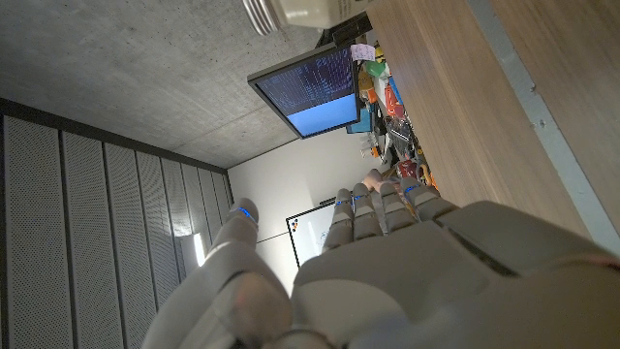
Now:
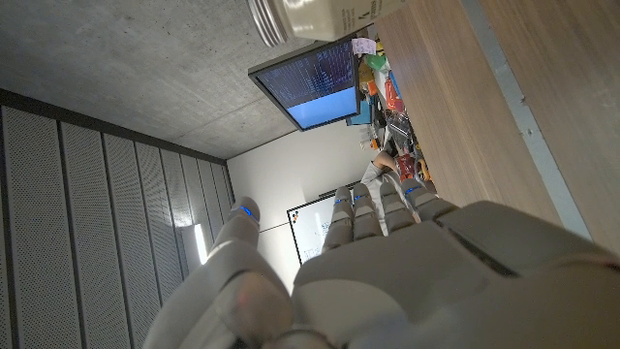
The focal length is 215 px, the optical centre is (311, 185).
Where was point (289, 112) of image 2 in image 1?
[289, 120]
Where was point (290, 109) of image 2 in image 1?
[289, 116]
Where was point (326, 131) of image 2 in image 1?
[327, 139]
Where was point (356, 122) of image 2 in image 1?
[356, 130]
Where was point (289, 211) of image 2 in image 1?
[288, 219]
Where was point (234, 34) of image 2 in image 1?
[235, 44]
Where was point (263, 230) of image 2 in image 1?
[262, 239]
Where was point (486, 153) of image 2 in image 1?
[494, 150]
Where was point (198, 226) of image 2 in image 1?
[197, 235]
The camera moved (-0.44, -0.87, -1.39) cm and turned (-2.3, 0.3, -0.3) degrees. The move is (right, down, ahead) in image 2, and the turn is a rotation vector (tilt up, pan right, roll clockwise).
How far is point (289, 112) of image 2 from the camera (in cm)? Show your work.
In image 1: (289, 120)
Lens distortion: small, but non-square pixels can throw off triangulation
Estimated depth: about 108.3 cm
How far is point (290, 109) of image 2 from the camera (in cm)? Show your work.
In image 1: (289, 116)
Lens distortion: small
Corrected for the turn = (289, 116) rotated by (2.3, -0.3, 0.3) degrees = (288, 106)
Disparity in y = 106 - 109 = -3 px, too small to triangulate
Estimated depth: about 104.3 cm
